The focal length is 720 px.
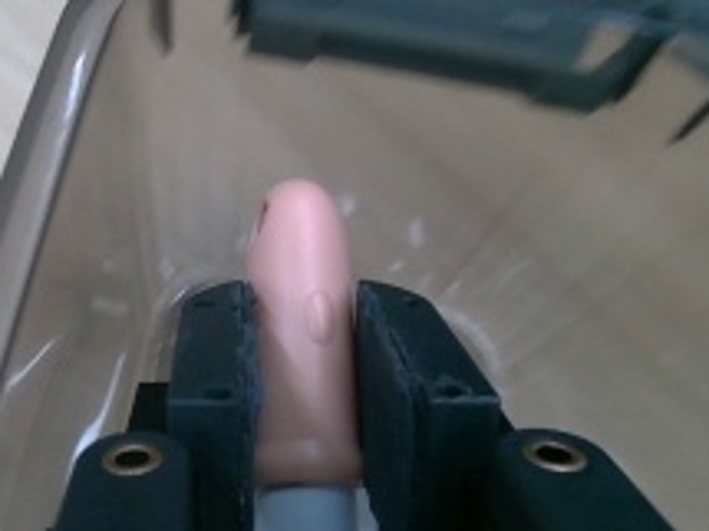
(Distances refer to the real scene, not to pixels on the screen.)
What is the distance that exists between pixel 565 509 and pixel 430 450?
0.014m

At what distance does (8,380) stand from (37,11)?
0.246 m

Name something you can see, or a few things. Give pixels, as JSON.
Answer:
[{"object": "peach-capped marker", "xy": [305, 331]}]

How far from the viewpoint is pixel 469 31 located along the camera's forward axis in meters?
0.177

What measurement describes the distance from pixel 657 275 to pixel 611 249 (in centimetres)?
1.6

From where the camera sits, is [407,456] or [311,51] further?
[311,51]

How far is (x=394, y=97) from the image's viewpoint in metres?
0.194

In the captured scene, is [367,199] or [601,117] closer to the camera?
[601,117]

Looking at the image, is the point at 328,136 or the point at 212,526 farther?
the point at 328,136

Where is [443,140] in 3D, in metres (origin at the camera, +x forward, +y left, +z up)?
(0.207, -0.024, 0.035)

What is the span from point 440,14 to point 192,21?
0.188 feet

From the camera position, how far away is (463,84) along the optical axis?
0.190 metres

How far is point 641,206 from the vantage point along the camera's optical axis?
206 millimetres

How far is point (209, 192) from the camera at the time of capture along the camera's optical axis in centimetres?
26.1

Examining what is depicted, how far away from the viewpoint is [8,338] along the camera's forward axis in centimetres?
10.4

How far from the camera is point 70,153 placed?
12.3cm

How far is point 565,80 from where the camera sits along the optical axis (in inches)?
7.39

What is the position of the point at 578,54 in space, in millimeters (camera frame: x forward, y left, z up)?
(182, -52, 50)
